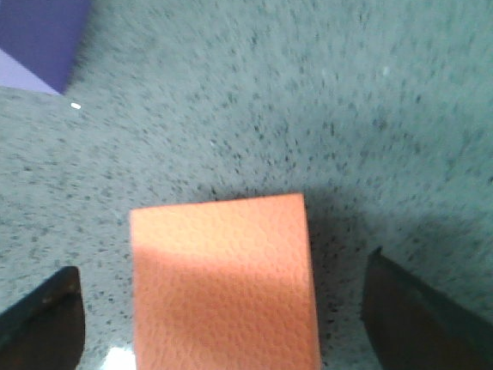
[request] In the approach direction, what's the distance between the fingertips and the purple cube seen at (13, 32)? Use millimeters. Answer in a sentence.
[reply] The along-axis distance from the fingertips to the purple cube seen at (13, 32) works out to 103 millimeters.
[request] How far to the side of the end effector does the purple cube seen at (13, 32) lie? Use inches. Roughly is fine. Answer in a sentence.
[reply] The off-center distance of the purple cube seen at (13, 32) from the gripper centerline is 4 inches left.
